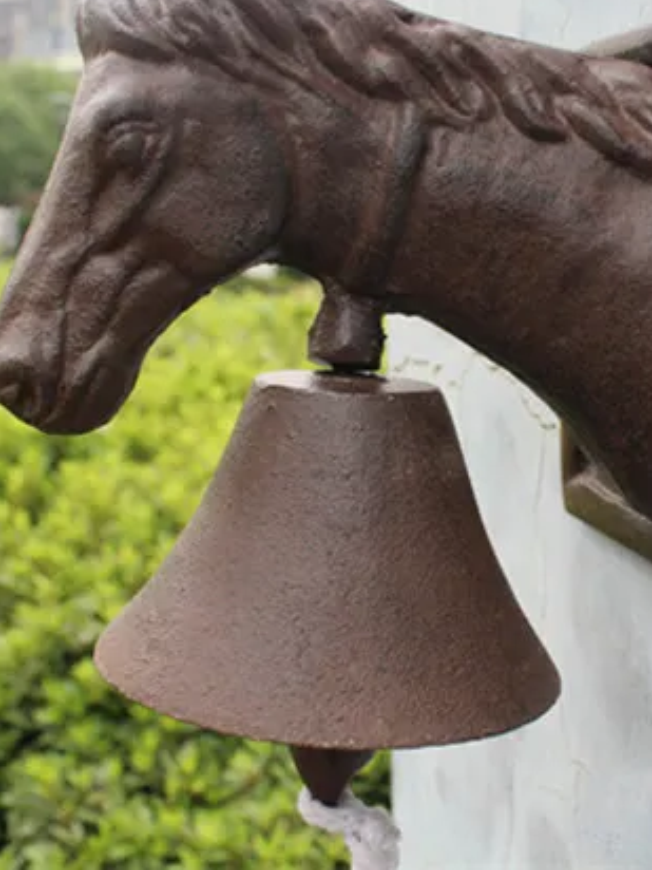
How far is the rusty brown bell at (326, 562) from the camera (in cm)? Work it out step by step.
Endpoints: (202, 497), (551, 708)
True span: about 24.7 cm
Span in the image = sqrt((551 - 202)^2 + (708 - 497)^2) = 408 px
Focal length: about 1260 px
Depth = focal length * true span / span in the image = 1260 * 24.7 / 408 = 76.3 cm
